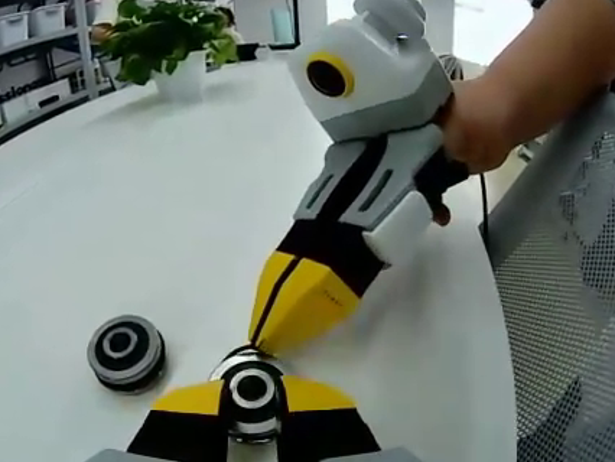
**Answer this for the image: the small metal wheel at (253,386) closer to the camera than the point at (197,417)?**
no

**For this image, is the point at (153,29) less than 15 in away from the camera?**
no

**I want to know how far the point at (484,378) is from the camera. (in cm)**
14.0 cm

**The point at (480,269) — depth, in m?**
0.215 m

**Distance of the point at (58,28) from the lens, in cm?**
124.6 cm

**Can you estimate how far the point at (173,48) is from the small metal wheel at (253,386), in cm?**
73.6 cm

